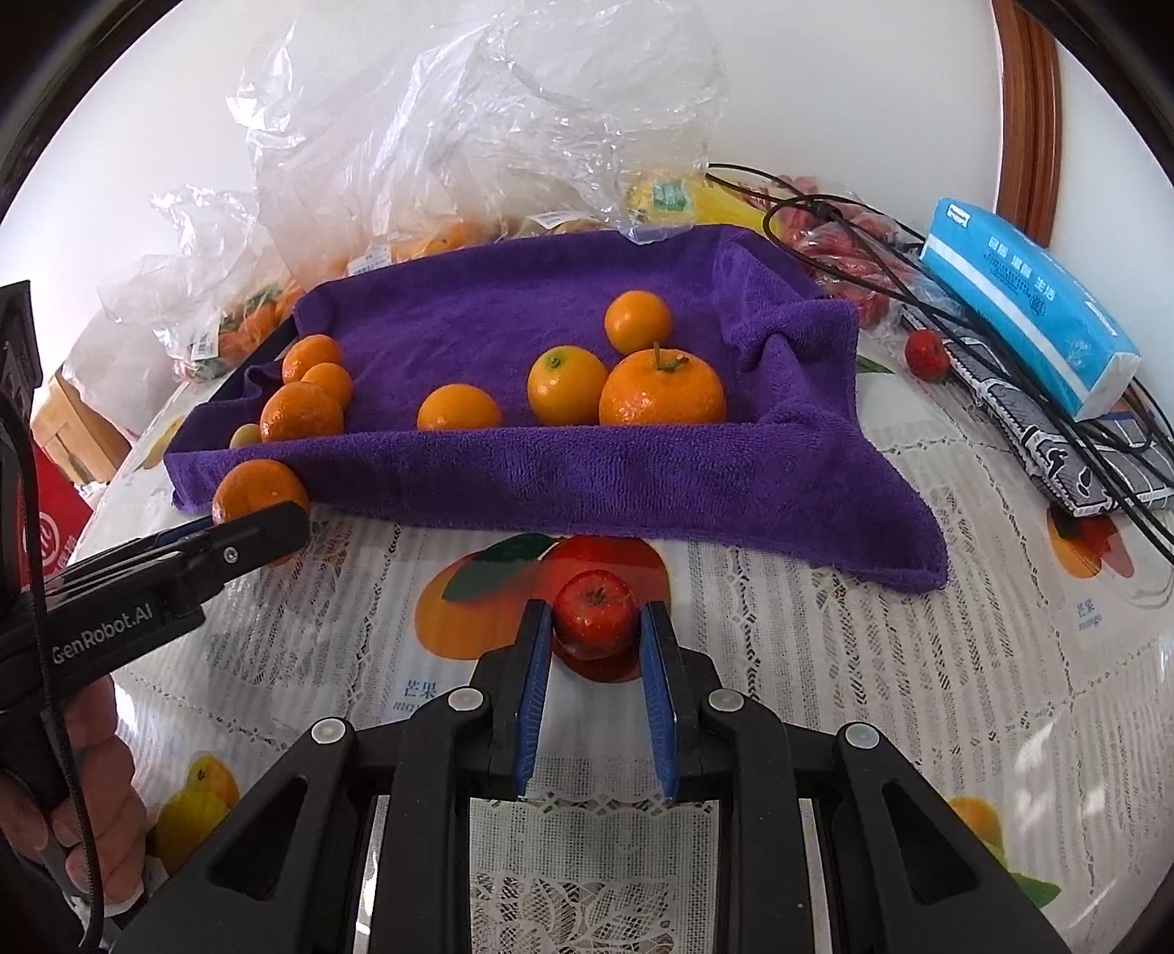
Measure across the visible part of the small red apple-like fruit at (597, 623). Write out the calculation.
Physical size ~ 2.3 cm
Edge pixels: (586, 571), (605, 657)
Size in the image = sqrt((605 - 586)**2 + (657 - 571)**2) = 88 px
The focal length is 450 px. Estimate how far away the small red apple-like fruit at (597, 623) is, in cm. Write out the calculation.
Depth = focal length * physical size / size in the image = 450 * 2.3 / 88 = 11.8 cm
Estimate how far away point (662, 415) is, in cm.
13.8
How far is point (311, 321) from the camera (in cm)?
27.9
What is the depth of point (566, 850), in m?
0.089
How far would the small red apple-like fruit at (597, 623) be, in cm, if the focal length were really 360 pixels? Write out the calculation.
Depth = focal length * physical size / size in the image = 360 * 2.3 / 88 = 9.4 cm
